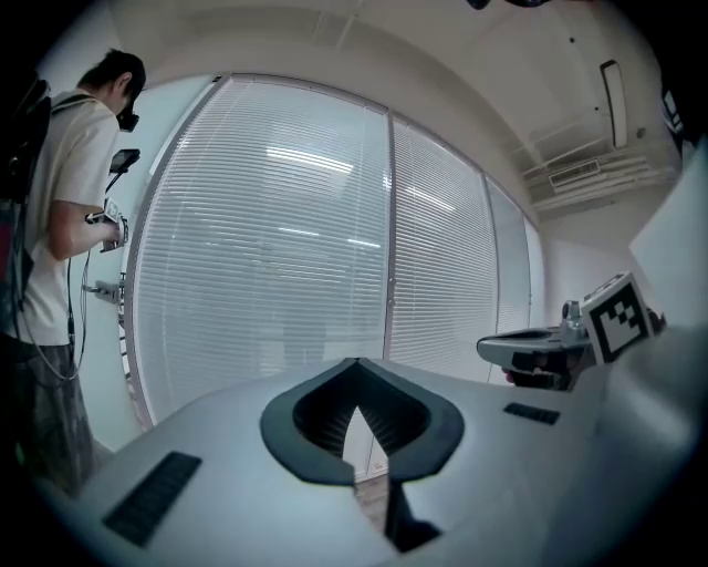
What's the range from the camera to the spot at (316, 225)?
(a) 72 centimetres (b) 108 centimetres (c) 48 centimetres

c

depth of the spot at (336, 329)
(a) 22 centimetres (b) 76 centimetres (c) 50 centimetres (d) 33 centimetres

c

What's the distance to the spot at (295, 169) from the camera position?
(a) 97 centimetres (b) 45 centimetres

b

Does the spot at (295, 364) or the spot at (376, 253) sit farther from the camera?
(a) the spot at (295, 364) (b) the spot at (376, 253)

b

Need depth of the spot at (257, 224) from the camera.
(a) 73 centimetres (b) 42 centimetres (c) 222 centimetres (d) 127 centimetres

b

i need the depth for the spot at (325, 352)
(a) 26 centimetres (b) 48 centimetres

b

